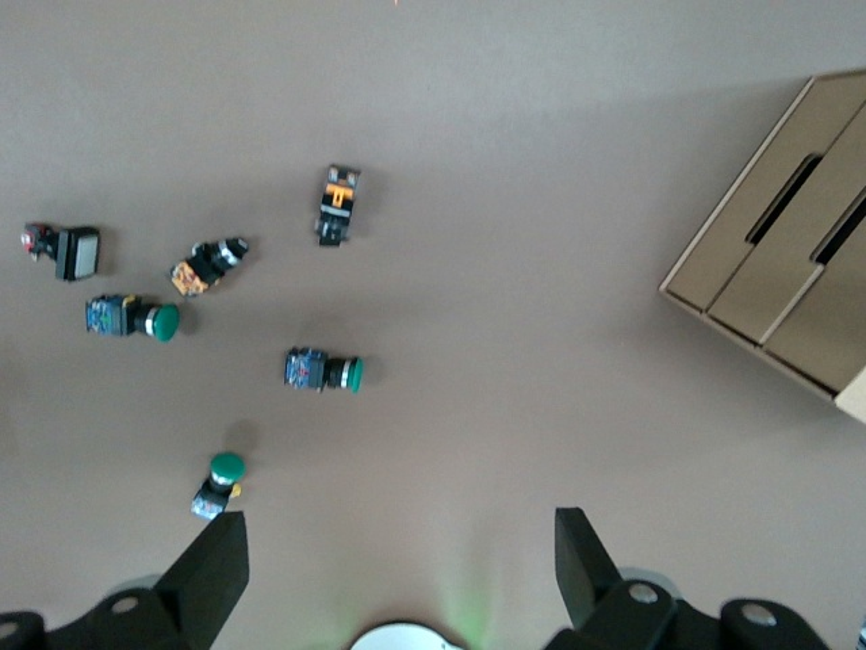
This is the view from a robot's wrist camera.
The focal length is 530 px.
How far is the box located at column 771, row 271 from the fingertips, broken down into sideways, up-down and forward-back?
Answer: 28.9 cm right, then 7.4 cm up, then 27.0 cm forward.
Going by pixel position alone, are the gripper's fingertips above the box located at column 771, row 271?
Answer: No.
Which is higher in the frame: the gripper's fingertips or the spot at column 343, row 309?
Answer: The spot at column 343, row 309.
